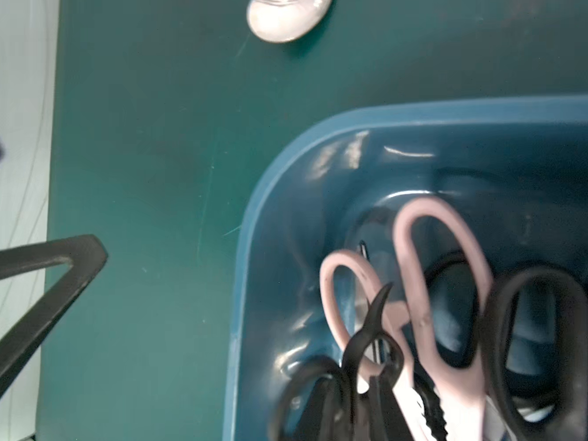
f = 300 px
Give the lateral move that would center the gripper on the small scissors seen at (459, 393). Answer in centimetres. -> 4.5 centimetres right
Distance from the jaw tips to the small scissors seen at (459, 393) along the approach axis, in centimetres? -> 1.2 centimetres
